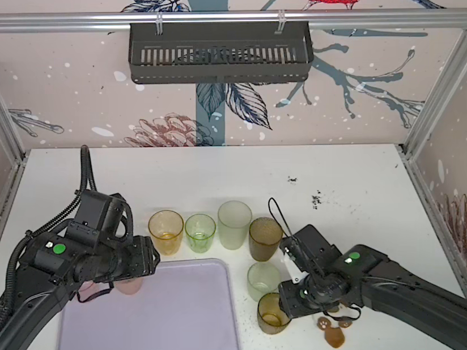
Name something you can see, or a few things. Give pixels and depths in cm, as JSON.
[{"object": "olive amber glass", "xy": [271, 319], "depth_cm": 89.8}, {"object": "black hanging wire basket", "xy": [160, 52], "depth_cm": 95.2}, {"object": "lilac plastic tray", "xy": [182, 323], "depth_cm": 89.1}, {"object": "pale green short glass", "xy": [262, 277], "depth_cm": 93.6}, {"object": "pale green frosted glass", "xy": [234, 216], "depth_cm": 94.9}, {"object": "yellow glass", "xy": [165, 225], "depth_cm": 98.0}]
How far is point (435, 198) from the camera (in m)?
1.16
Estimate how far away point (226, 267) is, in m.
0.98
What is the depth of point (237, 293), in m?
0.94
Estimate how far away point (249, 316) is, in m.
0.90
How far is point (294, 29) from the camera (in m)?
0.93
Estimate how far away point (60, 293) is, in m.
0.50
